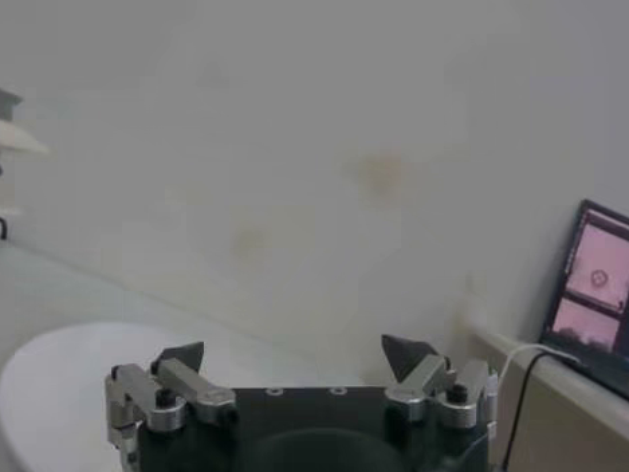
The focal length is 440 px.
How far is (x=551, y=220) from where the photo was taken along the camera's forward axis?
2.508 ft

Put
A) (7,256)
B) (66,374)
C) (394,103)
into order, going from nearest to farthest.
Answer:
(66,374), (7,256), (394,103)

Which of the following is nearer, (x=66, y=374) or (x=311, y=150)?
(x=66, y=374)

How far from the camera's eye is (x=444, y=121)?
718mm

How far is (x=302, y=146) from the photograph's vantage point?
27.19 inches

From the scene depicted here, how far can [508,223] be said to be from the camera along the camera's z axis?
754 mm

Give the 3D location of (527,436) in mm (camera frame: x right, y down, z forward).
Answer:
(253, 240, 543)

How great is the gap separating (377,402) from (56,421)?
273mm

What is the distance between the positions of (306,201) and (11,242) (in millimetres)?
465

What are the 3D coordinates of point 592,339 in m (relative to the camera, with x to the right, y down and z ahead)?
(0.447, 0.169, 0.749)

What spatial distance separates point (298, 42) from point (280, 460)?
0.654 meters

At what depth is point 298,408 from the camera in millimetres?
153

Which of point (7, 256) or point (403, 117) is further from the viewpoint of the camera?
point (403, 117)

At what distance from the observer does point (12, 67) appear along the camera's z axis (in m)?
0.632

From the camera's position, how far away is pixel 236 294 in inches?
27.75

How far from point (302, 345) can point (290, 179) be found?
273 millimetres

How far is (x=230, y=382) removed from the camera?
50.0 centimetres

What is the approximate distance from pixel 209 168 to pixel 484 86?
449 millimetres

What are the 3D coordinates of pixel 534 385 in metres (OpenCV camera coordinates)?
(0.267, 0.183, 0.558)

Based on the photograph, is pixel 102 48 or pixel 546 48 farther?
pixel 546 48

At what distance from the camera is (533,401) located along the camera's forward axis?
1.812 ft

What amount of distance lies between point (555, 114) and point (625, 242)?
24.4 cm

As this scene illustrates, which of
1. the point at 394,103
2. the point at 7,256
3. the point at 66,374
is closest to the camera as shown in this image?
the point at 66,374
